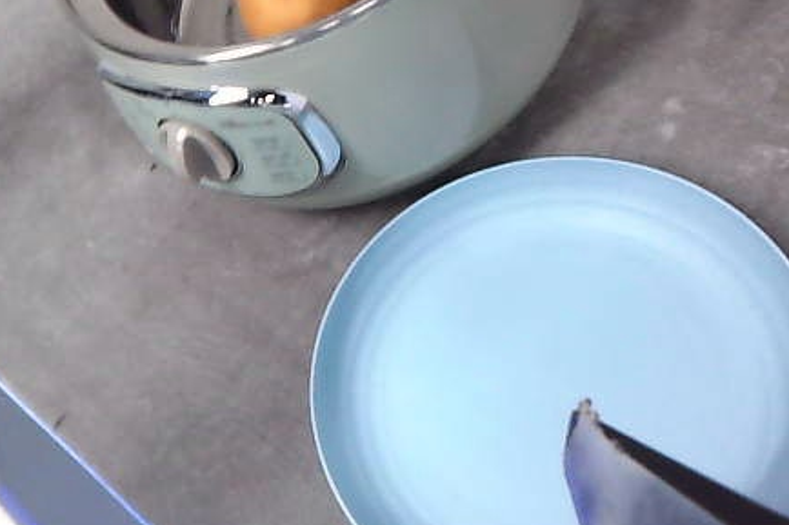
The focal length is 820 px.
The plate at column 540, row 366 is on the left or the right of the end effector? Right, I think.
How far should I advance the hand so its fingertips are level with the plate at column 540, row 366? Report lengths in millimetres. Estimated 198 millimetres.
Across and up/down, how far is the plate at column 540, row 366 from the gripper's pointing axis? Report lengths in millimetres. Go 111 millimetres to the right and 92 millimetres down.
